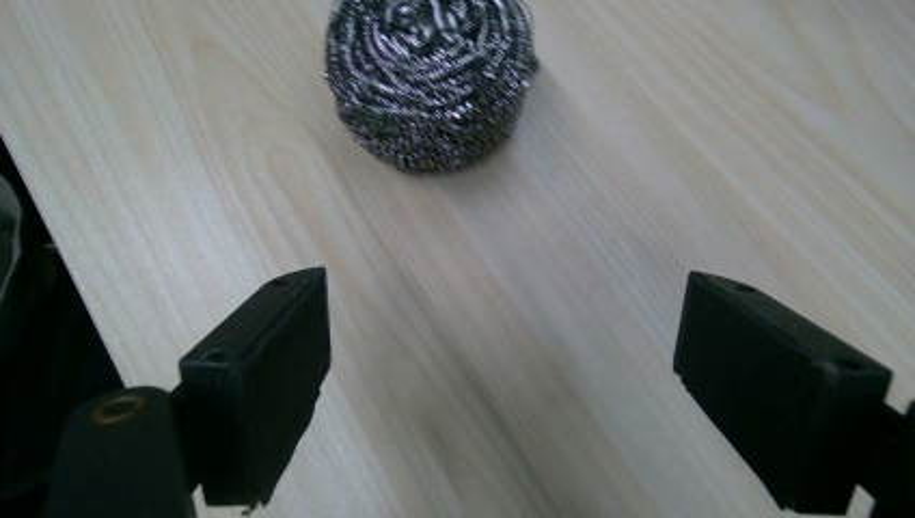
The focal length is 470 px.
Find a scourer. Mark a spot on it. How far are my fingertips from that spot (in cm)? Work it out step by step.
Where the fingertips would meet: pixel (493, 286), depth ~ 11.2 cm
Scourer: pixel (432, 74), depth ~ 12.2 cm
Ahead = object depth - fingertip depth = 12.2 - 11.2 = 1.0 cm
Right of the fingertips ~ -1.5 cm
Down from the fingertips ~ -5.4 cm
Distance = sqrt(ahead**2 + right**2 + down**2) = sqrt(1.0**2 + (-1.5)**2 + (-5.4)**2) = 5.7 cm
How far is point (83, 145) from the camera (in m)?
0.15
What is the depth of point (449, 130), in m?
0.13
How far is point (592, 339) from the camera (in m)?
0.14
